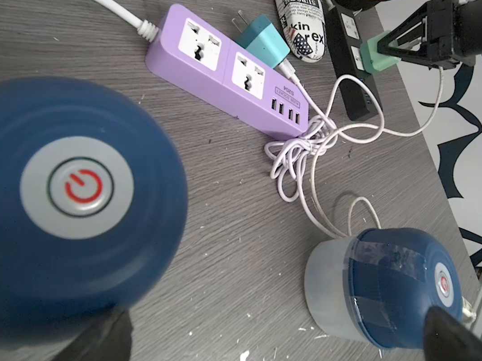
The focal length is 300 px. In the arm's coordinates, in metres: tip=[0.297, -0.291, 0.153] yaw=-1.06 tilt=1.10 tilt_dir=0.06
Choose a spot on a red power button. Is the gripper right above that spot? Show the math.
Red power button: at (86, 172)
Going straight down, the gripper lands at: (128, 320)
Error right in the image ≈ -0.057 m
Error up in the image ≈ 0.039 m
Image right, in the arm's axes = (cos(yaw), sin(yaw)) = (cos(-1.06), sin(-1.06)) = (0.489, -0.872)
Image up, in the arm's axes = (-sin(yaw), cos(yaw)) = (0.872, 0.489)
Move = error right × image right + error up × image up = -0.057 × (0.489, -0.872) + 0.039 × (0.872, 0.489) = (0.006, 0.069) m
Goal = tip + move = (0.297, -0.291) + (0.006, 0.069) = (0.303, -0.222) m
Distance to move = √(0.006² + 0.069²) = 0.069 m
Lined up (within 0.02 m)? 0.069 ≥ 0.02, so no
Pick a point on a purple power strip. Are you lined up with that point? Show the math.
Purple power strip: at (194, 56)
Going straight down, the gripper lands at: (128, 320)
Error right in the image ≈ 0.004 m
Error up in the image ≈ 0.177 m
Image right, in the arm's axes = (cos(yaw), sin(yaw)) = (cos(-1.06), sin(-1.06)) = (0.489, -0.872)
Image up, in the arm's axes = (-sin(yaw), cos(yaw)) = (0.872, 0.489)
Move = error right × image right + error up × image up = 0.004 × (0.489, -0.872) + 0.177 × (0.872, 0.489) = (0.156, 0.083) m
Goal = tip + move = (0.297, -0.291) + (0.156, 0.083) = (0.453, -0.208) m
Distance to move = √(0.156² + 0.083²) = 0.177 m
Lined up (within 0.02 m)? 0.177 ≥ 0.02, so no
